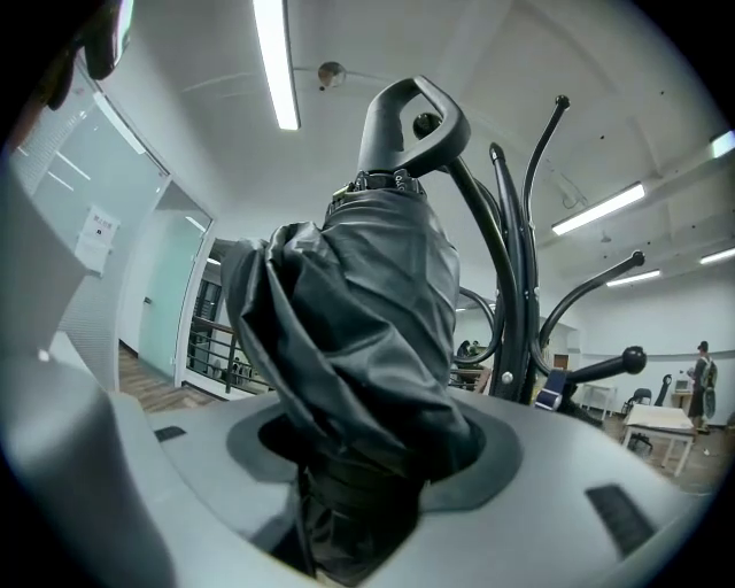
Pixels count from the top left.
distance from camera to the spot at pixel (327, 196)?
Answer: Close to 244.1 cm.
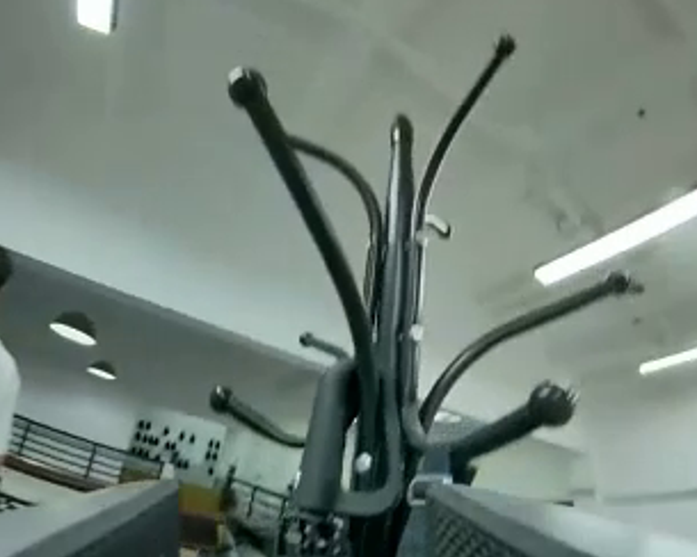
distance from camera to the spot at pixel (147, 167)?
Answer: Close to 251.2 cm.
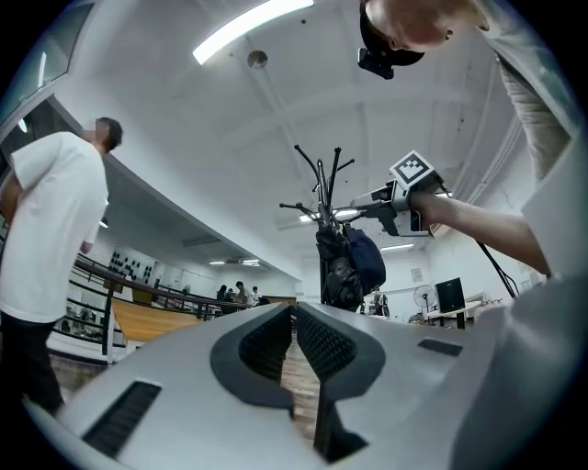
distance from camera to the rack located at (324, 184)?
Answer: Close to 56.9 cm.
